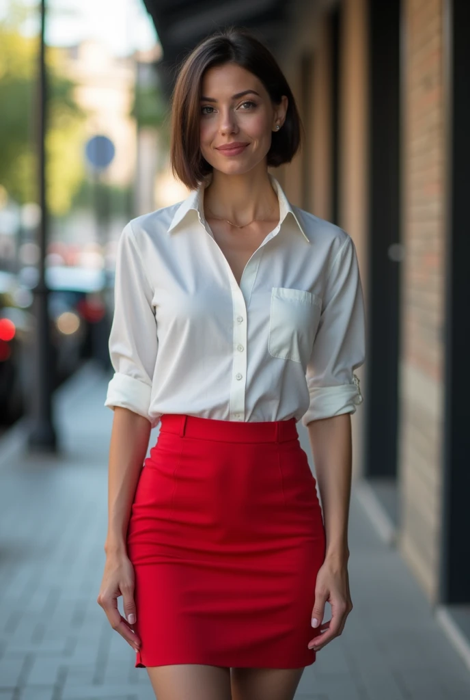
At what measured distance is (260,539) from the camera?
2.40 metres

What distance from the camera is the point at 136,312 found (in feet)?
8.09

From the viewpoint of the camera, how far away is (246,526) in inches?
94.1

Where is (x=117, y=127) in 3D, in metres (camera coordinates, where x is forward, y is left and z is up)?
(78.75, 8.85, 16.79)

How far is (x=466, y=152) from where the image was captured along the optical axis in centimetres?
452

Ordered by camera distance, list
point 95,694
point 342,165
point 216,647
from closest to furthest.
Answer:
point 216,647 → point 95,694 → point 342,165

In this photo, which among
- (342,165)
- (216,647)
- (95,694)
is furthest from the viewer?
(342,165)

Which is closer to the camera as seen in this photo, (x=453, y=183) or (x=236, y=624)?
(x=236, y=624)

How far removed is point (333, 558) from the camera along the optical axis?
245 centimetres

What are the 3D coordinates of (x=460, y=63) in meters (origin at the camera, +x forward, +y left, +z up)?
(4.46, -0.97, 1.23)

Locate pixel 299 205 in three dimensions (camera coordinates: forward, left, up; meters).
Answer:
(13.39, -0.83, 1.85)

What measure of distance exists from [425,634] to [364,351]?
241 centimetres

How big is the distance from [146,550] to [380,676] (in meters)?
2.09

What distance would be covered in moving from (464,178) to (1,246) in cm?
3995

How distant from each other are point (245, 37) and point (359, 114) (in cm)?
515

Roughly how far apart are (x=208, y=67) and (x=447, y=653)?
287cm

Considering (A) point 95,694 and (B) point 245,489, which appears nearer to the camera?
(B) point 245,489

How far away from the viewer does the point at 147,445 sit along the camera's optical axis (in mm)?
2521

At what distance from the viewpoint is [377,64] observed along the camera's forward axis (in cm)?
721

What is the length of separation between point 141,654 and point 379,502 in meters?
4.61

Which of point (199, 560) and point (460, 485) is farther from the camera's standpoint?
point (460, 485)

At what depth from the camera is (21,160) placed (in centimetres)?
3120

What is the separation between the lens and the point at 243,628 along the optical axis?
2393mm
